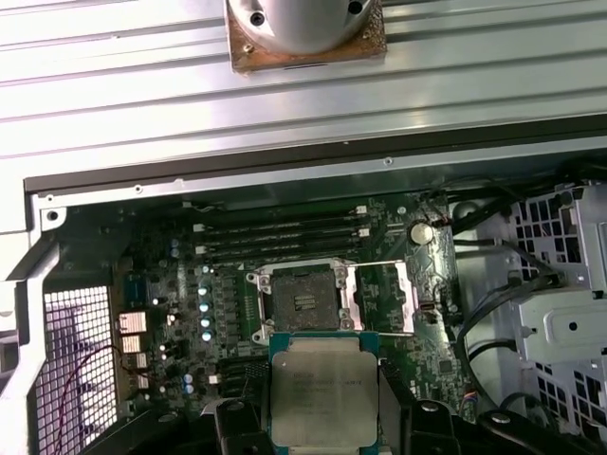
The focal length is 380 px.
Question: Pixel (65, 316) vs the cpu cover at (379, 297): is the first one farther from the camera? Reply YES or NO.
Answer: NO.

